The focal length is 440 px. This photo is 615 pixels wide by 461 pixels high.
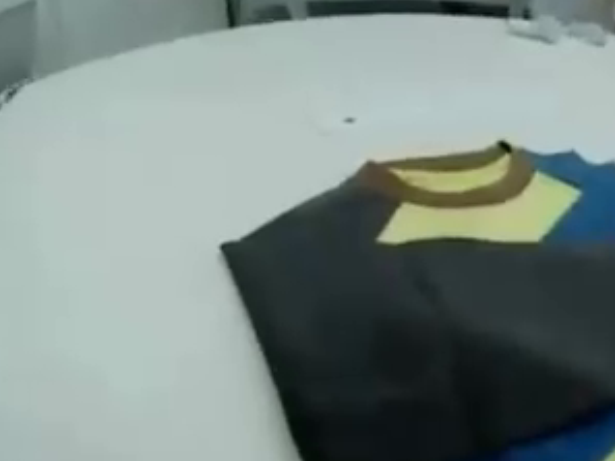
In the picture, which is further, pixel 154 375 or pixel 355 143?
pixel 355 143

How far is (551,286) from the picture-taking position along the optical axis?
0.200 metres

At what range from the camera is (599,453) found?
126 mm

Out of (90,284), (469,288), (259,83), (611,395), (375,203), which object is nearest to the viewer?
(611,395)

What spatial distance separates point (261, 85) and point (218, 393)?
396 millimetres

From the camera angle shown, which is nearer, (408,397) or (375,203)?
(408,397)

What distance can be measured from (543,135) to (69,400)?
420 mm

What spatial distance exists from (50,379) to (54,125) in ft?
1.353

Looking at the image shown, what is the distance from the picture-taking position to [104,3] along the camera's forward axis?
6.542 feet

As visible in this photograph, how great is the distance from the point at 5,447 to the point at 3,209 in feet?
0.811

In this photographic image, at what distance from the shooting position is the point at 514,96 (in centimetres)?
45.4

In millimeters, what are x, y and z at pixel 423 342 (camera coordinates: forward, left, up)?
(177, -49, -47)

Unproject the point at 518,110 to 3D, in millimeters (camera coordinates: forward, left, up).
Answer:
(418, -219, 134)

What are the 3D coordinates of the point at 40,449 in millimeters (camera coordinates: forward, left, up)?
(150, 121, -91)

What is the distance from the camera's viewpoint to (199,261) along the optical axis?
0.243m

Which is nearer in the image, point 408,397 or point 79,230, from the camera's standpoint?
point 408,397

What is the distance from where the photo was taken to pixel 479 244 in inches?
9.12

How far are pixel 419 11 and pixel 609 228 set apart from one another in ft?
8.919

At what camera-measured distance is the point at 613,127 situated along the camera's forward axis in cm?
40.0

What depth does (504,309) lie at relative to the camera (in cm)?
19.0

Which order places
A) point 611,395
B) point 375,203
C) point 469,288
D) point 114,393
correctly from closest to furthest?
point 611,395 < point 114,393 < point 469,288 < point 375,203

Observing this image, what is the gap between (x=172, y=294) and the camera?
8.80 inches

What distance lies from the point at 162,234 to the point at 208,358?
0.107 m
